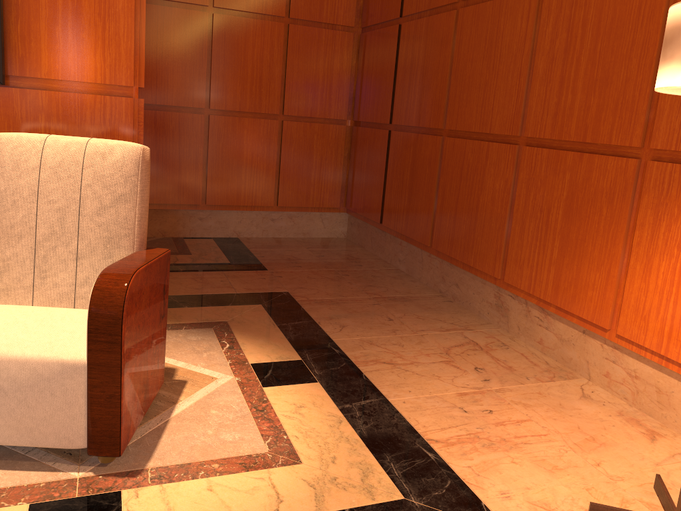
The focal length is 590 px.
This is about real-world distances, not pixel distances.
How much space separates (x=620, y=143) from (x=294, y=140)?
10.2ft

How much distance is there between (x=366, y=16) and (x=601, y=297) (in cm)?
338

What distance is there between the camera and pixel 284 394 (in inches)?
93.8

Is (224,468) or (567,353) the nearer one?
(224,468)

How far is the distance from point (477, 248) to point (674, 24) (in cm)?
224

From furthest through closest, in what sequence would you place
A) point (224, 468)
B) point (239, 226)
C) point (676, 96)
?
point (239, 226), point (676, 96), point (224, 468)

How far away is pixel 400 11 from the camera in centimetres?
455

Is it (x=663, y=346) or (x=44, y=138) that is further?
(x=663, y=346)

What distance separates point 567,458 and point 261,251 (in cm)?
310

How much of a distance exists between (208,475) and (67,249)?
0.92 meters

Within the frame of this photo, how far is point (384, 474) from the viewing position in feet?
6.24

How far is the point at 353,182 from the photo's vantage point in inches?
209

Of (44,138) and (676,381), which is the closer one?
(44,138)

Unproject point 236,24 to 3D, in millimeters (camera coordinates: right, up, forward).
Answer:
(-845, 1686, 4787)

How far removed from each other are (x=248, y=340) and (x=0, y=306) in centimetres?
115

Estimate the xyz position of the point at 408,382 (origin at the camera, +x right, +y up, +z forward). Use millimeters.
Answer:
(296, -660, 2587)

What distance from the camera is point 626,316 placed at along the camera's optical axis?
251 cm

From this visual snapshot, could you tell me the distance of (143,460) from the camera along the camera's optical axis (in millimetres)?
1868

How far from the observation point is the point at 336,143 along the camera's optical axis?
5311 millimetres

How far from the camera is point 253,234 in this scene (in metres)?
5.25

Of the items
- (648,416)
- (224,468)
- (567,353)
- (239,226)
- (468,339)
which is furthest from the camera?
(239,226)

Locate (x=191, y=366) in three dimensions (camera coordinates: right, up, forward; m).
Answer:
(-0.65, -0.58, 2.57)

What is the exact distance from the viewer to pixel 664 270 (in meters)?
2.34
